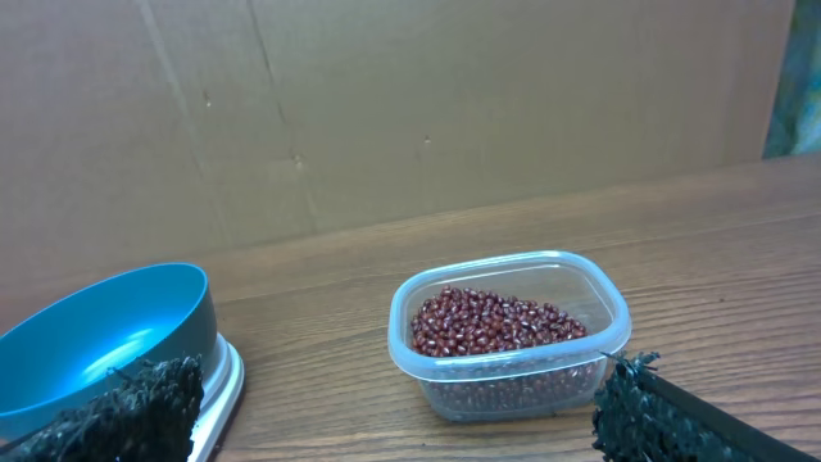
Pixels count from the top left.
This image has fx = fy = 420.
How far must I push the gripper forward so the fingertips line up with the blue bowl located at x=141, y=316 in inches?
roughly 9.8 in
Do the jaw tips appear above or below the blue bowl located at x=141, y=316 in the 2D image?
below
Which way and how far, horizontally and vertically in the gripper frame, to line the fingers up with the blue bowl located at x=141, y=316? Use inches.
left: 10.0 in, down: 6.6 in
